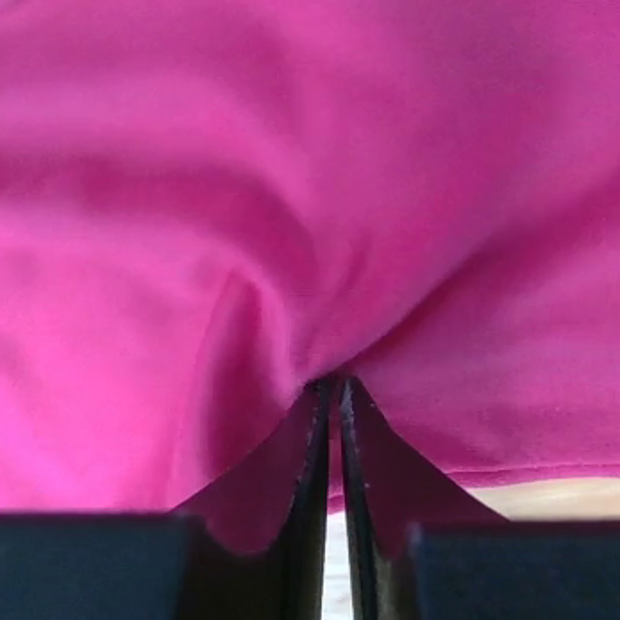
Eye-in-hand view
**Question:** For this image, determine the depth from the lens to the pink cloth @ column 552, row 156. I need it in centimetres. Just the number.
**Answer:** 11.9

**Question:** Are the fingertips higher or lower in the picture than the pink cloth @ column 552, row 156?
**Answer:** lower

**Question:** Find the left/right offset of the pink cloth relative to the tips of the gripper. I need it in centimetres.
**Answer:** 3.8 right

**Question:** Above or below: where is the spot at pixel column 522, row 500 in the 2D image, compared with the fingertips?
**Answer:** below

